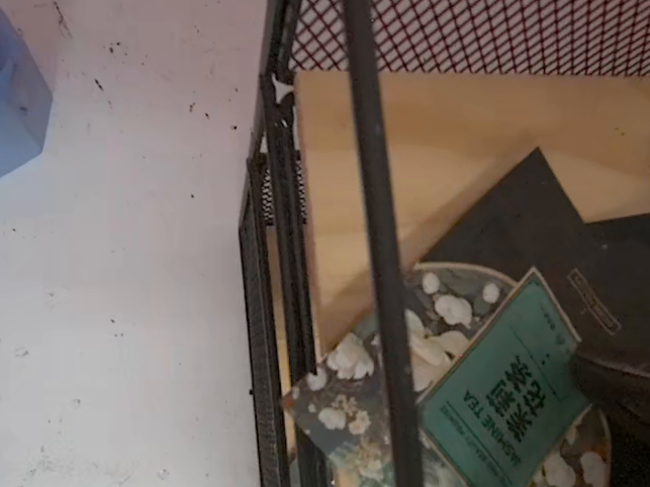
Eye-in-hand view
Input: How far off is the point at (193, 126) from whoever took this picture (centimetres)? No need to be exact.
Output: approx. 34 cm
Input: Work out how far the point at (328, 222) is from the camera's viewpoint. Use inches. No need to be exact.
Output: approx. 7 in
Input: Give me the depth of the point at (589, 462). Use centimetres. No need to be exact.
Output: approx. 16 cm
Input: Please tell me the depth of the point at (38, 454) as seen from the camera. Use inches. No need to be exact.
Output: approx. 12 in
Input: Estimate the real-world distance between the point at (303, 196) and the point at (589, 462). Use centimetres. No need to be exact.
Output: approx. 10 cm
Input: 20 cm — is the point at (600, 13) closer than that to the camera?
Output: yes
